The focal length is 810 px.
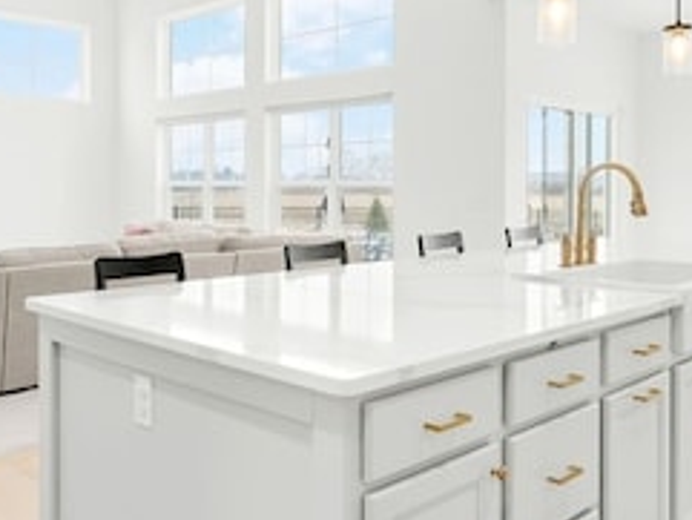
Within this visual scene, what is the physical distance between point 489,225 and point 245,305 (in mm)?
4670

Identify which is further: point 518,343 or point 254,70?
point 254,70

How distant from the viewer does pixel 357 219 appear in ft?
25.1

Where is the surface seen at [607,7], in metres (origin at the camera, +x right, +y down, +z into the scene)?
(2.22, -2.17, 6.82)

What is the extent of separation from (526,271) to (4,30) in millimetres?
8218

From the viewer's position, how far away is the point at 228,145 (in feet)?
29.3

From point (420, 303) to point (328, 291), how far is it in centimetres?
33

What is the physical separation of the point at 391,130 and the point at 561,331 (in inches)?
222

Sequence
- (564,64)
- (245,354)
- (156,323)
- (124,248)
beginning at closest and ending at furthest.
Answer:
(245,354), (156,323), (124,248), (564,64)

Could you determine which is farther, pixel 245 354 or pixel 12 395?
pixel 12 395

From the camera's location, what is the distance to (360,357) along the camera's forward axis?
4.92 feet

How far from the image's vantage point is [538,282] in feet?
8.53

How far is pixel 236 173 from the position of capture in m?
8.80

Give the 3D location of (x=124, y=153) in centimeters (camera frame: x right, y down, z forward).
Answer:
(-281, -136, 1008)

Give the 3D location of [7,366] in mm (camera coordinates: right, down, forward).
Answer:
(-1859, 573, 4408)

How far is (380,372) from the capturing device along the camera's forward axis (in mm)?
1390

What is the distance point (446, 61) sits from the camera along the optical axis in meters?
6.74

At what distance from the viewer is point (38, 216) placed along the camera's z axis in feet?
30.9

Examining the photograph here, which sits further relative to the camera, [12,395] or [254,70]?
[254,70]

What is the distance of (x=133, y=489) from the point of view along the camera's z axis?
1.88m

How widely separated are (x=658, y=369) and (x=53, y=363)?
1.64m

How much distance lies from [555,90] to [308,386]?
606cm

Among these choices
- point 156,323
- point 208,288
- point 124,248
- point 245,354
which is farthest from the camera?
point 124,248
